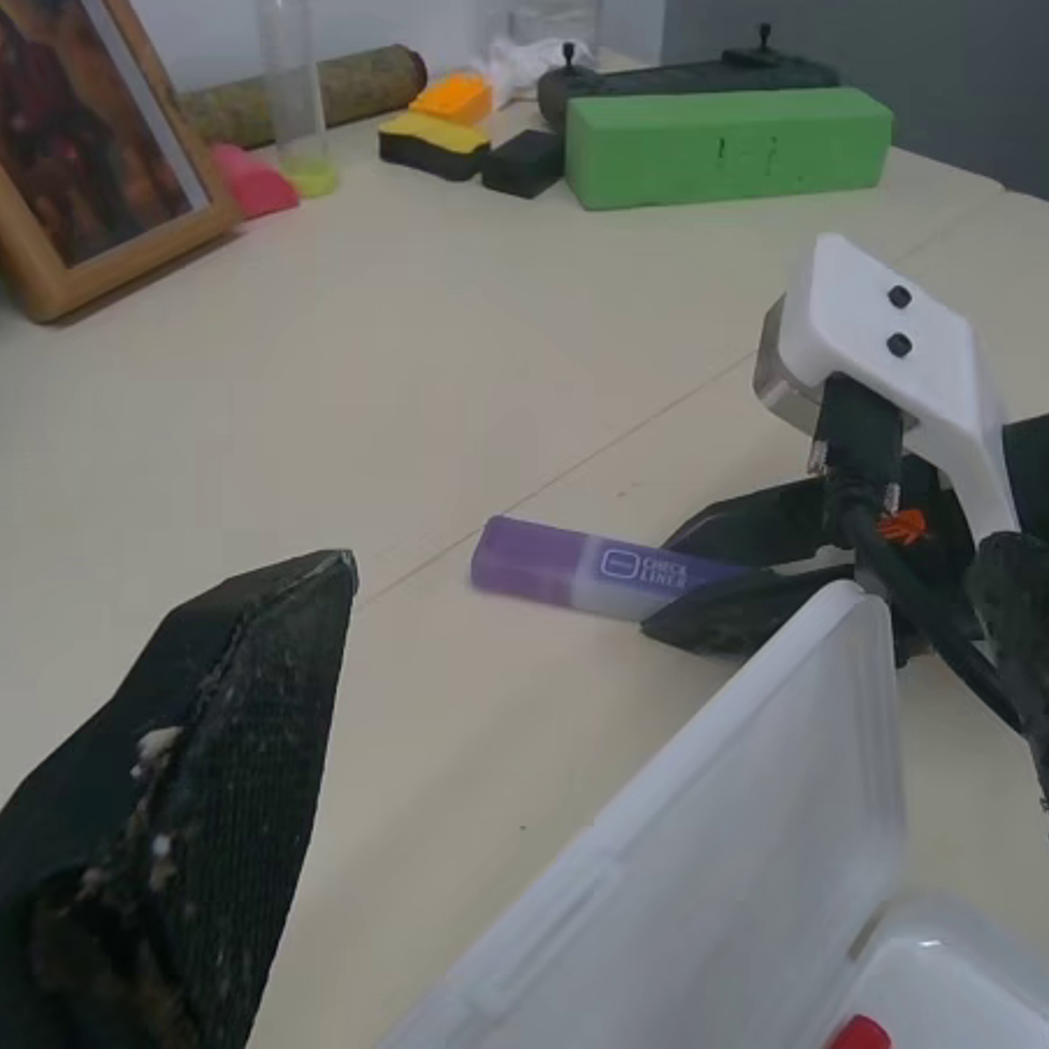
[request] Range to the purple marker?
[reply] roughly 300 mm
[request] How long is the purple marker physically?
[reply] roughly 71 mm
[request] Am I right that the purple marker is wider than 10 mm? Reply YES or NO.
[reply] YES
